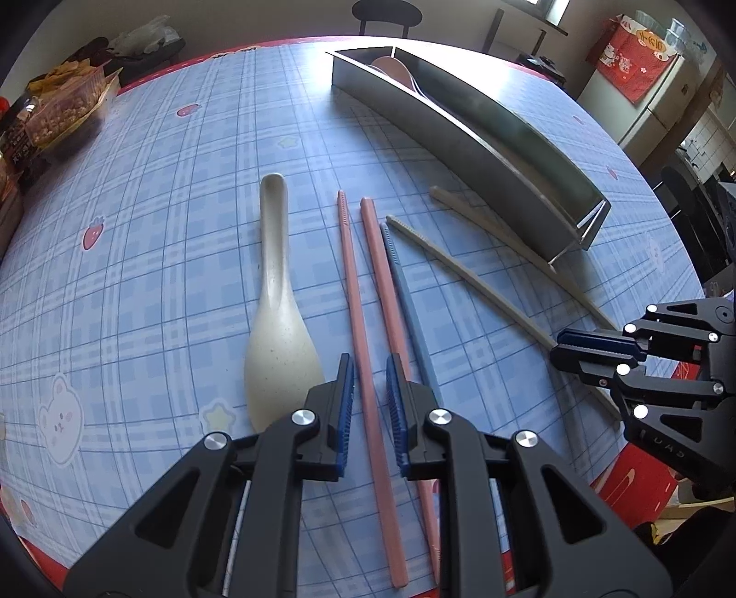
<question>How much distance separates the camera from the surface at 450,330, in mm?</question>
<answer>I'd say 145 mm.</answer>
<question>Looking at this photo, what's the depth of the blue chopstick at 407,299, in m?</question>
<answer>Around 0.145 m.</answer>
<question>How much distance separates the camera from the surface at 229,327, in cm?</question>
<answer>Somewhere near 12.9 cm.</answer>
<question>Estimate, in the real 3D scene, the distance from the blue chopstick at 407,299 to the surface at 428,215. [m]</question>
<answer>Straight line: 0.063 m.</answer>
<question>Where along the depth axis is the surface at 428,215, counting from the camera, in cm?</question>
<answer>Its depth is about 17.4 cm.</answer>
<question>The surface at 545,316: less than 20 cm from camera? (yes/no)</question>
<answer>yes</answer>
